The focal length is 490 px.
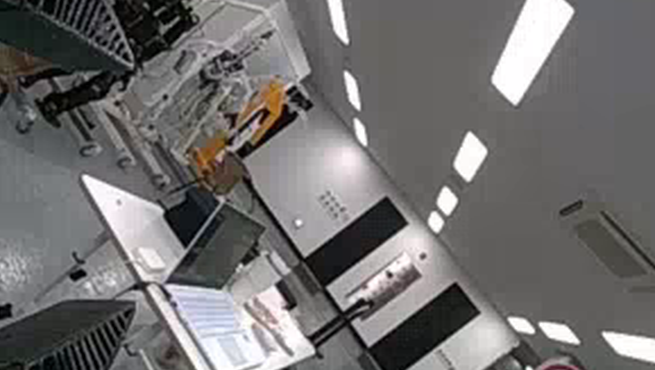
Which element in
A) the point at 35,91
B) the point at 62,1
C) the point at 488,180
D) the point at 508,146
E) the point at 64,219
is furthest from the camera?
the point at 488,180

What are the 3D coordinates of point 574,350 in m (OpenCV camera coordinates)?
(3.320, 2.231, 6.766)

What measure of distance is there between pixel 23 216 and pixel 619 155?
333.6 centimetres

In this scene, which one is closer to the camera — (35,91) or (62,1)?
(62,1)

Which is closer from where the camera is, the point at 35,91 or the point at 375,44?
the point at 35,91

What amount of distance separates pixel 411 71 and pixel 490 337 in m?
5.941

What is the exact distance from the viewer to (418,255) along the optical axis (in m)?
8.965

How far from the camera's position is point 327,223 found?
345.13 inches

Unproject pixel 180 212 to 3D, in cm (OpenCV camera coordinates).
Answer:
(-44.2, 8.1, 145.7)

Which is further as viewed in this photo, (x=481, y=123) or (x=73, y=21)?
(x=481, y=123)

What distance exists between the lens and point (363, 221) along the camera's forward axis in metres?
8.867

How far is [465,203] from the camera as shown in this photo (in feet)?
21.622

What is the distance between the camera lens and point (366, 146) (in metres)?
8.821

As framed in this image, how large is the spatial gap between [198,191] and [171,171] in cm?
380.7

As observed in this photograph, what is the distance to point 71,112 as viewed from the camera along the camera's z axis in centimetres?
354.9

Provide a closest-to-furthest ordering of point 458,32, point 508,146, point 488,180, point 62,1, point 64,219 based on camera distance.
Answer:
point 62,1
point 64,219
point 458,32
point 508,146
point 488,180

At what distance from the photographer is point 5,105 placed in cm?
277.6

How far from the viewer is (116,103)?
4.575 m

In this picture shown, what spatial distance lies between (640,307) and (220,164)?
12.798 ft

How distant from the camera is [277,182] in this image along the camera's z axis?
342.59 inches

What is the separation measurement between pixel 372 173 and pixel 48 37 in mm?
8794

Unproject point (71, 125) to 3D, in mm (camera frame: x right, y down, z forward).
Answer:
(-1878, -433, 3509)

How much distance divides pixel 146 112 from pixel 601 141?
13.912ft
